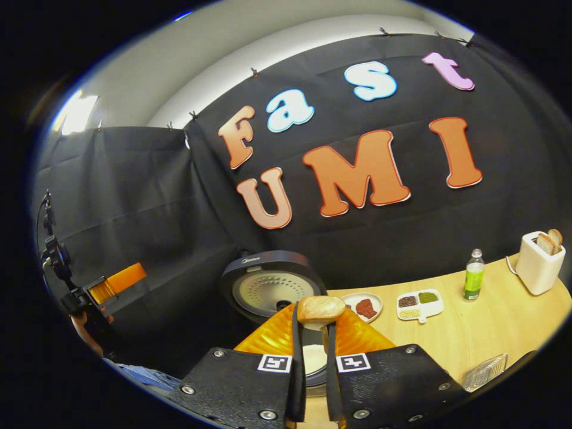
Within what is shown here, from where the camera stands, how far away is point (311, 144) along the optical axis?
74.3 centimetres

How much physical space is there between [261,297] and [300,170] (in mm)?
599

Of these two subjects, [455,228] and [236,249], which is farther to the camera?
[236,249]

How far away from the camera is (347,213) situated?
74.4 centimetres

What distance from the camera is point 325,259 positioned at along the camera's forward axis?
85.6cm

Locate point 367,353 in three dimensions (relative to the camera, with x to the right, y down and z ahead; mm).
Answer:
(34, 72, 58)

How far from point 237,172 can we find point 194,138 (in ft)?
1.756

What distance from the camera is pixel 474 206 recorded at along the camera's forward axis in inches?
17.72

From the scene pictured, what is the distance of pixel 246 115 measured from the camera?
2.908 feet

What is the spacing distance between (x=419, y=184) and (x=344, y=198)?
0.309 metres

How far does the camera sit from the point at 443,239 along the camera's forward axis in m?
0.551

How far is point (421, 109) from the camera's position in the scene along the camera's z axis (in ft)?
1.558

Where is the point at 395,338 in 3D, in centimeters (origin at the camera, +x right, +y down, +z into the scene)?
(30.0, 40.8, 37.0)

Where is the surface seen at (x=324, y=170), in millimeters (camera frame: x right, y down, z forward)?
(150, -202, 735)

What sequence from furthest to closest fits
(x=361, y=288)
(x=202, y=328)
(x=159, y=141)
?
(x=159, y=141)
(x=202, y=328)
(x=361, y=288)

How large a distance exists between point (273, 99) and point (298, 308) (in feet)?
3.142

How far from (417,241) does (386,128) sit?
0.515 meters

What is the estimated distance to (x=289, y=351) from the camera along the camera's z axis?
72 mm

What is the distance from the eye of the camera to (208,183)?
46.42 inches

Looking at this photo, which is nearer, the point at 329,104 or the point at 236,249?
the point at 329,104

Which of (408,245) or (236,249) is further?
(236,249)

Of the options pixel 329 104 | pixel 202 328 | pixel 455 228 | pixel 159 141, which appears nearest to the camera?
pixel 455 228

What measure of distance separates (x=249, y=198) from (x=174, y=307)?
0.807 meters
